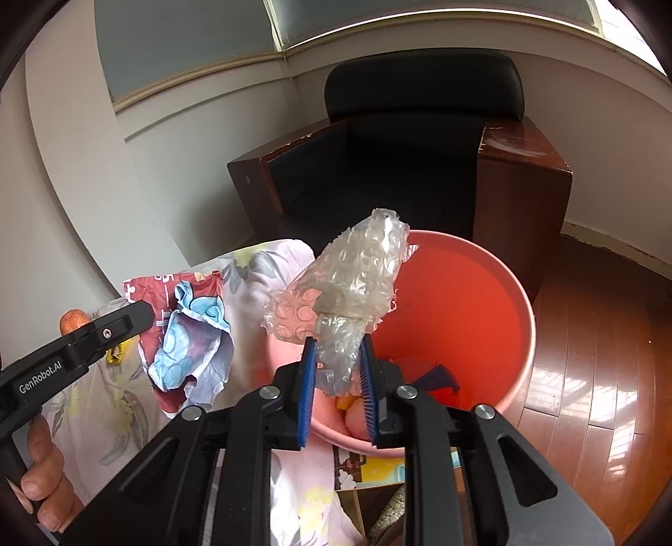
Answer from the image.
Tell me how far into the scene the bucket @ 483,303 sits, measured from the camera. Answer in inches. About 9.3 in
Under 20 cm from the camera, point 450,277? No
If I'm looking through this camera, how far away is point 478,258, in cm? About 23.0 cm
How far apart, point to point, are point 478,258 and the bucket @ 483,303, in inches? About 1.8 in
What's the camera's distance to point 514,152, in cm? About 34.0 cm
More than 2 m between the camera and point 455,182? No
